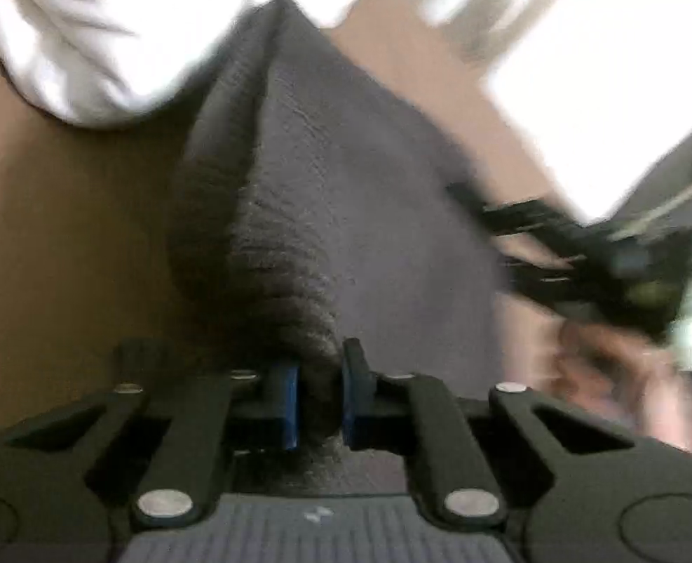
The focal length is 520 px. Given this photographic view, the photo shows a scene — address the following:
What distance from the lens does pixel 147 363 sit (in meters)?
0.211

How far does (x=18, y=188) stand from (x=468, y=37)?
38.28 inches

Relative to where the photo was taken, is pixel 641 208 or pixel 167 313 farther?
pixel 641 208

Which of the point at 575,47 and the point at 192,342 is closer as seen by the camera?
the point at 192,342

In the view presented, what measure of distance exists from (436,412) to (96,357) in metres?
0.165

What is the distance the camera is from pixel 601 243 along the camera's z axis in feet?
1.028

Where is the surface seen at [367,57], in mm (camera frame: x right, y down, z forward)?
(25, -241, 534)

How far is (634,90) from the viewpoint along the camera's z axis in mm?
934

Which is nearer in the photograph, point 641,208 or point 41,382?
point 41,382

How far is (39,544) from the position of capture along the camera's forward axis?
0.165ft

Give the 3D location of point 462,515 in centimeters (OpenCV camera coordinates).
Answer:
(1.5, 3.0, 6.1)

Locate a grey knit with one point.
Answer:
(344,189)

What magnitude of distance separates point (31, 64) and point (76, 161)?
0.061 meters

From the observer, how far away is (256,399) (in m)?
0.097

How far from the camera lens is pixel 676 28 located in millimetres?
843

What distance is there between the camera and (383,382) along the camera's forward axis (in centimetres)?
10.4

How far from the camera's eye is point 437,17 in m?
0.972

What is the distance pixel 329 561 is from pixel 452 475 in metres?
0.022
